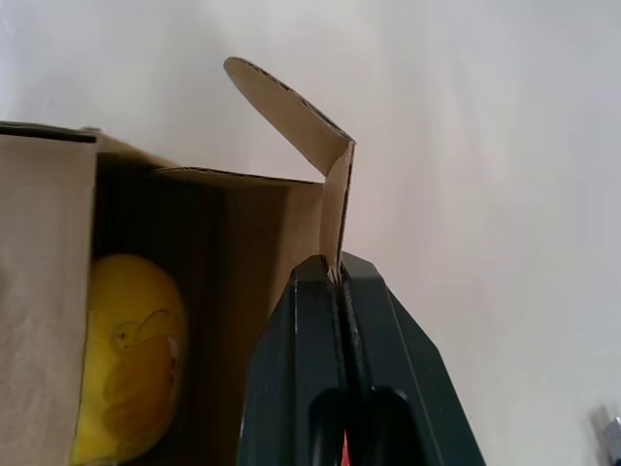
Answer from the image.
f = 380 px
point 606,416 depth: 17.4 centimeters
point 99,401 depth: 10.8 centimeters
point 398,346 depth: 6.2 centimeters
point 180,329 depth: 14.1 centimeters
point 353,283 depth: 7.2 centimeters
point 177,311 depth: 14.0 centimeters
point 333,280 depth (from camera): 7.6 centimeters
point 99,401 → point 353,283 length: 8.6 centimeters
